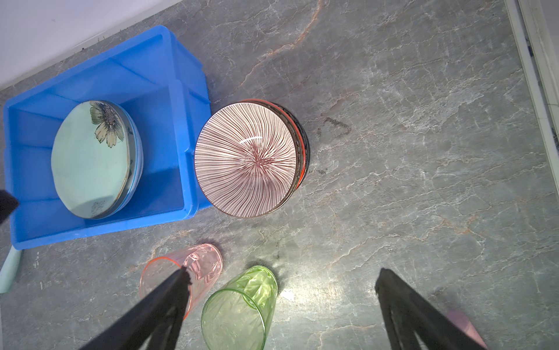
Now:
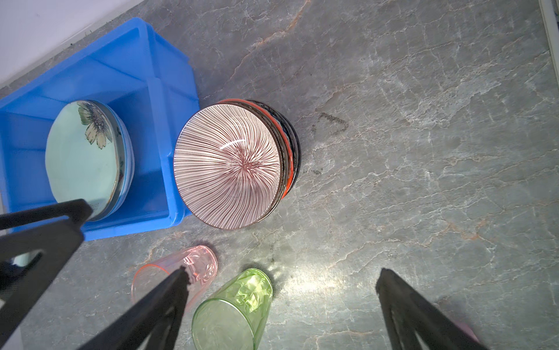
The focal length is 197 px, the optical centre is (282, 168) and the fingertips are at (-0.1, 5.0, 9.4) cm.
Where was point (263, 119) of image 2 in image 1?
[281, 116]
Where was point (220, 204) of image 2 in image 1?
[236, 195]
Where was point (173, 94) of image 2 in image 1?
[190, 96]
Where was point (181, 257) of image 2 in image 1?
[186, 254]
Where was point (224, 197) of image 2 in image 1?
[239, 189]
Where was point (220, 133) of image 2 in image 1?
[236, 130]
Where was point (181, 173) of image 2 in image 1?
[200, 166]
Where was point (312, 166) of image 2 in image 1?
[317, 166]
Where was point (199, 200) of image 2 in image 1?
[217, 192]
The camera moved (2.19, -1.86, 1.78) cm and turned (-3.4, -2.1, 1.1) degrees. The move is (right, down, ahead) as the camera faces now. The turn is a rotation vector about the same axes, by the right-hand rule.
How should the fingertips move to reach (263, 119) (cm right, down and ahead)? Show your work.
Same point in image 1: (281, 116)
Lens distortion: small
Without the rotation = (281, 116) rotated by (3.4, 2.1, -1.1) degrees = (287, 103)
Parallax in x = 287 - 263 = 24 px
Pixels from centre = 287 - 282 = 5 px
Depth = (focal length * move right - pixels from centre * move ahead) / parallax = (197 * 2.19 - 5 * 1.78) / 24 = (431.43 - 8.9) / 24 = 422.53 / 24 = 17.6 cm
Right of the camera ≈ -1.7 cm
Down from the camera ≈ -4.1 cm
Offset = (right, down, depth) - fingertips = (-1.7, -4.1, 17.6) - (-0.1, 5.0, 9.4) = (-1.6, -9.1, 8.2) cm
Would closing now pinch that exact spot? no
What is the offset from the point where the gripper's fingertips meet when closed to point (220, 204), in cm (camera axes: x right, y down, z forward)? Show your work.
Same point in image 1: (236, 195)
Lens distortion: small
Without the rotation = (236, 195) rotated by (3.4, 2.1, -1.1) degrees = (244, 184)
Parallax in x = 244 - 220 = 24 px
Pixels from centre = 244 - 282 = -38 px
Depth = (focal length * move right - pixels from centre * move ahead) / parallax = (197 * 2.19 - (-38) * 1.78) / 24 = (431.43 - (-67.64)) / 24 = 499.07 / 24 = 20.8 cm
Right of the camera ≈ -6.6 cm
Down from the camera ≈ 3.6 cm
Offset = (right, down, depth) - fingertips = (-6.6, 3.6, 20.8) - (-0.1, 5.0, 9.4) = (-6.5, -1.4, 11.4) cm
Would closing now pinch that exact spot? no
